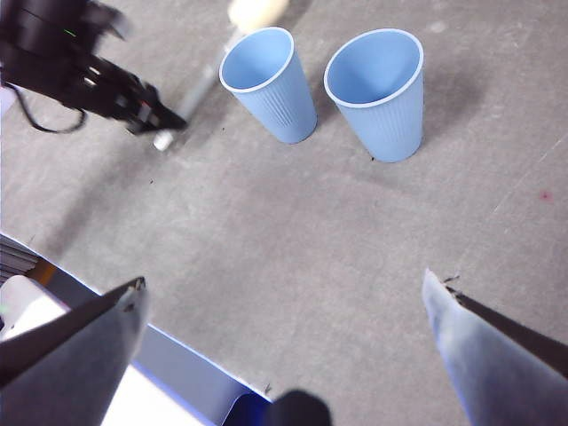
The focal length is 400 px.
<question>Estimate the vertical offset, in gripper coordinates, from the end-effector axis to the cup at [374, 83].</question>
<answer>Up by 0.047 m.</answer>
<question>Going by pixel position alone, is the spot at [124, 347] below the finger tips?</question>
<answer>Yes.</answer>
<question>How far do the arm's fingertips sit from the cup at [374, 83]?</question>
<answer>Approximately 0.309 m.</answer>
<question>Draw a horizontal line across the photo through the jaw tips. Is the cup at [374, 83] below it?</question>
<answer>No.</answer>
